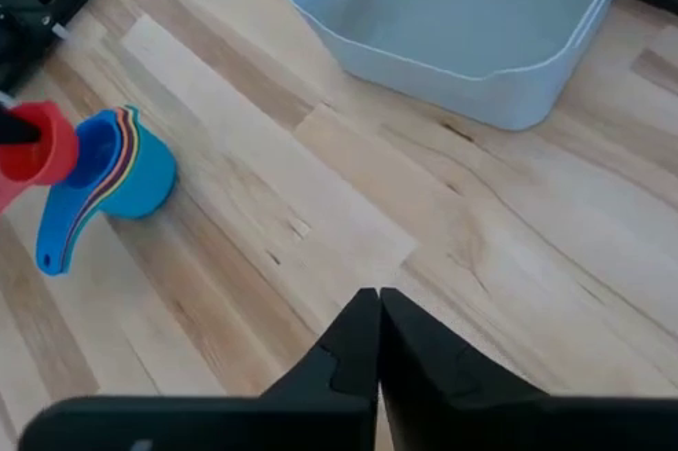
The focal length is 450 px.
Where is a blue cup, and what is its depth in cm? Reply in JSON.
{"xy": [117, 183], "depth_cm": 35.2}
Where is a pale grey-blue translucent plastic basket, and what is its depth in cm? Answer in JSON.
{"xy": [472, 44], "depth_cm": 34.2}
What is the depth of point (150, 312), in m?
0.374
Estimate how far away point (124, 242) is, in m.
0.409
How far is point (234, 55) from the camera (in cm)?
43.3
